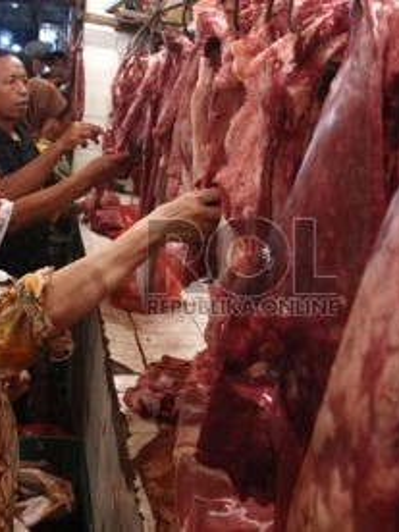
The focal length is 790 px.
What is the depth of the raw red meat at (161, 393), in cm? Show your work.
Edges: (166, 355), (147, 419)
Actual size ≈ 26.4 cm
Size in the image = √((166 - 147)² + (419 - 355)²) = 67 px
Distance = focal length · actual size / size in the image = 790 · 26.4 / 67 = 311.3 cm
